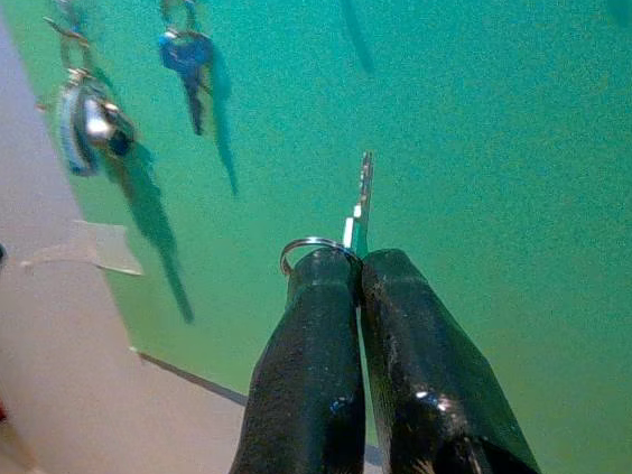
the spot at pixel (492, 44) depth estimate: 15.6 centimeters
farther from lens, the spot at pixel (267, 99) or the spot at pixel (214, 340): the spot at pixel (214, 340)
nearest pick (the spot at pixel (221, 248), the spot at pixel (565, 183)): the spot at pixel (565, 183)
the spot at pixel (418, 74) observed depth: 17.5 centimeters
